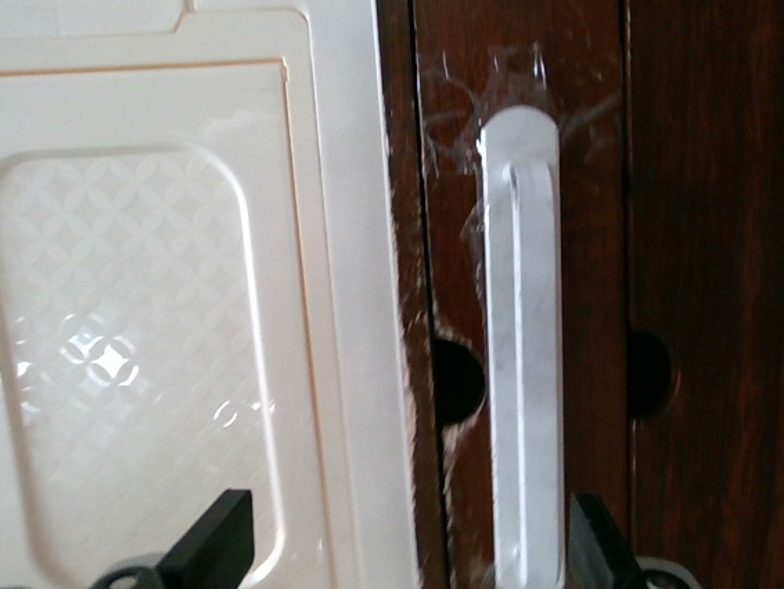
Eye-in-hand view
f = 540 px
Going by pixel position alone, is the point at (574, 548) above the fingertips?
No.

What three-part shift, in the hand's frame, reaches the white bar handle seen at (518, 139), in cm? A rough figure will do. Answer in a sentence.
The displacement from the fingertips to the white bar handle in the end-effector frame is 4 centimeters right, 10 centimeters up and 6 centimeters forward.

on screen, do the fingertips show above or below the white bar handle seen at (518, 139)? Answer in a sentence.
The fingertips appear below the white bar handle seen at (518, 139) in the image.

